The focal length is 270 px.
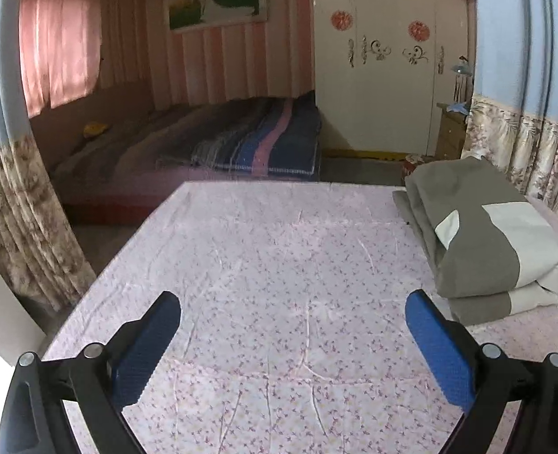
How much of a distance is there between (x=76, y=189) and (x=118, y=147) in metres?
0.471

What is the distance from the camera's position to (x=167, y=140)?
1.763 m

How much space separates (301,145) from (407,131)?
5.374 ft

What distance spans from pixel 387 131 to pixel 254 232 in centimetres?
251.7

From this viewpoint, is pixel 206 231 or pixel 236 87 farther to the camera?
pixel 236 87

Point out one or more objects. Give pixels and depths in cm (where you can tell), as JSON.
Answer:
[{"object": "striped blanket", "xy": [242, 141], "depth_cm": 158.1}, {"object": "white wardrobe", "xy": [384, 65], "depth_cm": 215.7}, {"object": "pink curtain", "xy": [59, 52]}]

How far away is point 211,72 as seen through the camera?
294.4 cm

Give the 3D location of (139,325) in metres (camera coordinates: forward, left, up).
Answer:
(0.083, 0.049, -0.034)

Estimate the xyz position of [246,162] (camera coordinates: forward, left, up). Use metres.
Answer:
(1.431, 0.175, 0.342)

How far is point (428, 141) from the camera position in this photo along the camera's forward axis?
8.142 ft

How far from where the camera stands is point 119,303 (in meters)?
0.361

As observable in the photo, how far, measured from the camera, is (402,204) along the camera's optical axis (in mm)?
464

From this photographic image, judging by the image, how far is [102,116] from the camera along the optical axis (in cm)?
232.5

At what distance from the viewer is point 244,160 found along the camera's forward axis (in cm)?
143.7

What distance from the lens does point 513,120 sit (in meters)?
0.451

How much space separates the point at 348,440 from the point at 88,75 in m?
3.324

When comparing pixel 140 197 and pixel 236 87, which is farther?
pixel 236 87

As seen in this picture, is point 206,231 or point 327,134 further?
point 327,134
